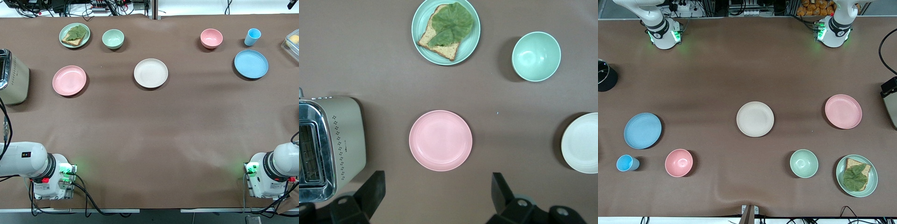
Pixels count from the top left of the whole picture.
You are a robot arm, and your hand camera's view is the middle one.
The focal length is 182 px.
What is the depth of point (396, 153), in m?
0.60
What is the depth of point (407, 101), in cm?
57.1
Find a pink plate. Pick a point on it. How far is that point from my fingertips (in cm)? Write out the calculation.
Where the fingertips would meet: at (438, 182), depth: about 16.4 cm
Pink plate: at (440, 140), depth: about 58.6 cm
Forward = object depth - fingertip depth = 58.6 - 16.4 = 42.2 cm
Right of the fingertips: about -1.9 cm
Down from the fingertips: about 2.3 cm
Distance = sqrt(forward^2 + right^2 + down^2) = sqrt(42.2^2 + (-1.9)^2 + 2.3^2) = 42.3 cm
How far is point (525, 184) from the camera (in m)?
0.60
